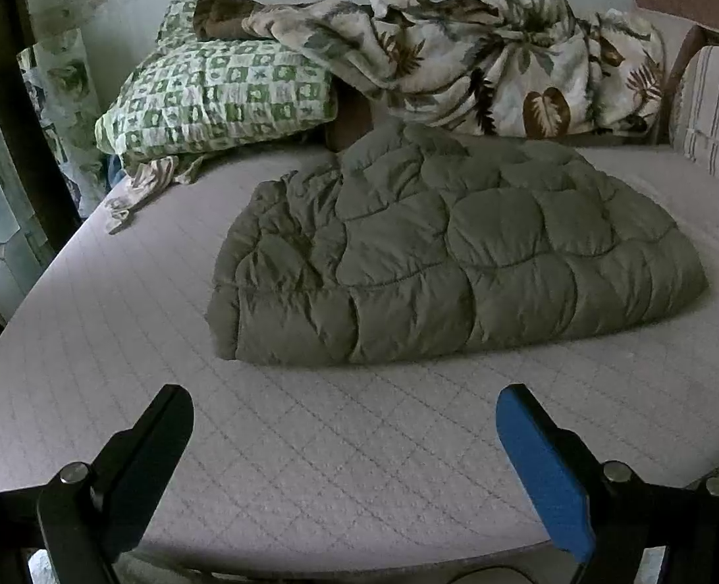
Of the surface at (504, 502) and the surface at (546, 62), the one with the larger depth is the surface at (546, 62).
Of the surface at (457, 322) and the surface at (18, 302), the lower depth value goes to the surface at (457, 322).
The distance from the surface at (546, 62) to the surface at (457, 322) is 29.1in.
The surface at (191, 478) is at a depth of 11.4in.
